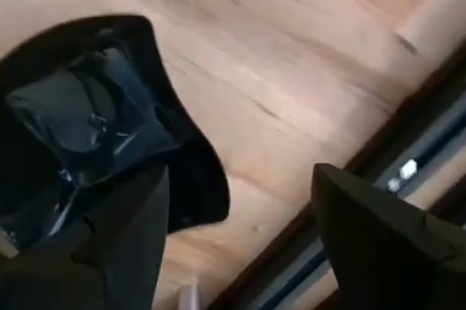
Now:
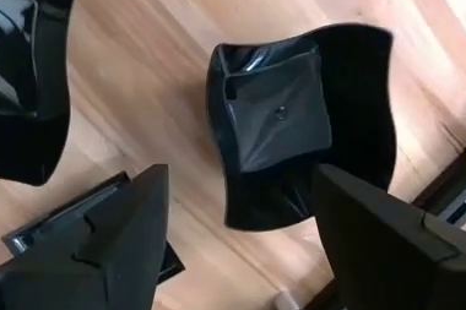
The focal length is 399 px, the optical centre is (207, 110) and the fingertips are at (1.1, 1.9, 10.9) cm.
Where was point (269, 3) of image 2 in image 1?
out of view
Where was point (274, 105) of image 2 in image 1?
[83, 115]
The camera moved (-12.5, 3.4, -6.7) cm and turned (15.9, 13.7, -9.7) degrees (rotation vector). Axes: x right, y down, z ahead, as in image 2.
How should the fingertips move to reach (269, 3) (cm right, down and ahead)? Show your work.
Same point in image 1: out of view, so can't triangulate
Estimated depth ~ 19.6 cm
Right of the camera = (x - centre x) * depth / focal length = (269 - 207) * 19.6 / 399 = 3.0 cm
Down from the camera = (y - centre y) * depth / focal length = (3 - 110) * 19.6 / 399 = -5.3 cm
From the fingertips = (right, down, depth) - fingertips = (3.0, -5.3, 19.6) - (1.1, 1.9, 10.9) = (1.9, -7.2, 8.7) cm
Between the fingers? no
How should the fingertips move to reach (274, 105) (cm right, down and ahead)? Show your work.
Same point in image 1: (83, 115)
Lens distortion: small
Corrected for the turn = (83, 115) rotated by (-15.9, -13.7, 9.7) degrees = (-49, 203)
Parallax in x = -49 - 274 = -323 px
Pixels from centre = -49 - 207 = -256 px
Depth = (focal length * move right - pixels from centre * move ahead) / parallax = (399 * (-12.5) - (-256) * (-6.7)) / (-323) = (-4987.5 - 1715.2) / (-323) = -6702.7 / (-323) = 20.8 cm
Right of the camera = (x - centre x) * depth / focal length = (274 - 207) * 20.8 / 399 = 3.5 cm
Down from the camera = (y - centre y) * depth / focal length = (105 - 110) * 20.8 / 399 = -0.3 cm
From the fingertips = (right, down, depth) - fingertips = (3.5, -0.3, 20.8) - (1.1, 1.9, 10.9) = (2.4, -2.2, 9.9) cm
Between the fingers? no
